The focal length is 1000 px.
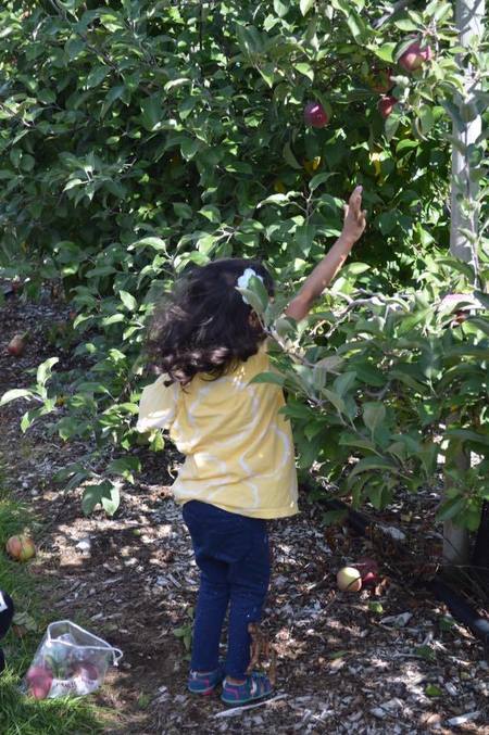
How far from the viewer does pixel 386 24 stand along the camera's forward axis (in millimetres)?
2629

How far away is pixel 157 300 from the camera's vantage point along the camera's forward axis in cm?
285

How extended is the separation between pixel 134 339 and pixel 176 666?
3.31ft

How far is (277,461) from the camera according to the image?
242 centimetres

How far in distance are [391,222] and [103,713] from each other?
1654mm

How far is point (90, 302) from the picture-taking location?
10.4 feet

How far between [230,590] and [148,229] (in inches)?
45.0

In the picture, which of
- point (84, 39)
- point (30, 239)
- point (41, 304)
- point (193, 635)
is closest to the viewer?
point (193, 635)

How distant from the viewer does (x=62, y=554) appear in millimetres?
3334

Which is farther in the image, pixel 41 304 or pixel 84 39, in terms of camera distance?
pixel 41 304

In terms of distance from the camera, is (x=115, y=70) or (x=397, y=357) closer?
(x=397, y=357)

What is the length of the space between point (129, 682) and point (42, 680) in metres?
0.23

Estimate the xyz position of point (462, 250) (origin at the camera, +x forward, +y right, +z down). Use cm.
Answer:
(265, 58, -31)

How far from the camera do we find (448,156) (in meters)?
3.12

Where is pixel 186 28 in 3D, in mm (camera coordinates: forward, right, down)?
(3252, -189, -1102)

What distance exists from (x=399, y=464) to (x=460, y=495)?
23cm

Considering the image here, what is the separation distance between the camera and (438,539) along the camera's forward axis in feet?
10.4

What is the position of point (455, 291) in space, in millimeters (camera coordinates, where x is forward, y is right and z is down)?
(2275, 481, -173)

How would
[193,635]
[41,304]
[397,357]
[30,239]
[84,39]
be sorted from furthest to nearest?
[41,304] → [30,239] → [84,39] → [193,635] → [397,357]

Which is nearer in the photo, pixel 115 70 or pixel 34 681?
pixel 34 681

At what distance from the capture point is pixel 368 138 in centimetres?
312

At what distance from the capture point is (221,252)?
111 inches

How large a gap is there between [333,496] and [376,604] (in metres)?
0.54
